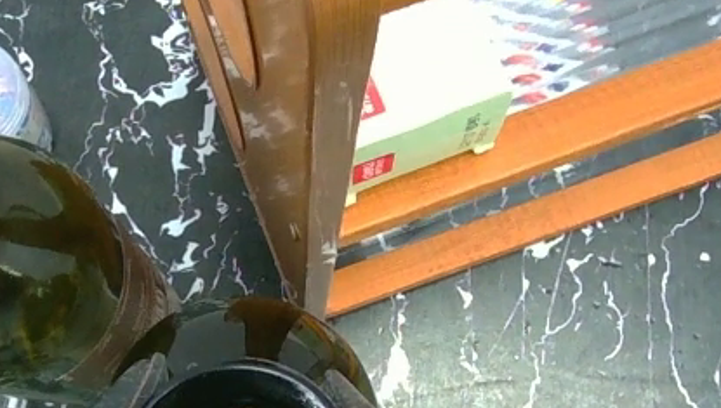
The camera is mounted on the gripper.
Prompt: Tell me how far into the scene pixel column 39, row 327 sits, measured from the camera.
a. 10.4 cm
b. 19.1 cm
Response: b.

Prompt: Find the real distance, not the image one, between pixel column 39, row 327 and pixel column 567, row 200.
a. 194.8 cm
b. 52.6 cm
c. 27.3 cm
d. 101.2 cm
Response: c.

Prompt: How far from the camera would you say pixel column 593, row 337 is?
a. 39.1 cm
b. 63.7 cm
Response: a.

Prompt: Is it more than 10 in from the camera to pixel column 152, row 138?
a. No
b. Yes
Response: b.

